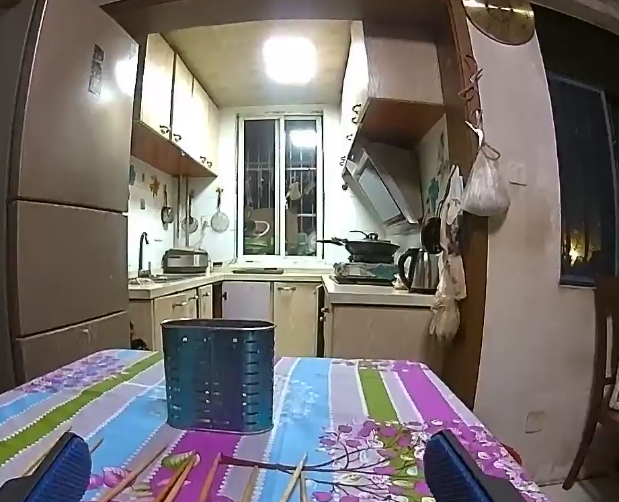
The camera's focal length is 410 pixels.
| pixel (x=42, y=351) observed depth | 0.89 meters |
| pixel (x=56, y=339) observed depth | 0.96 meters |
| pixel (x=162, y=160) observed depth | 2.87 meters |
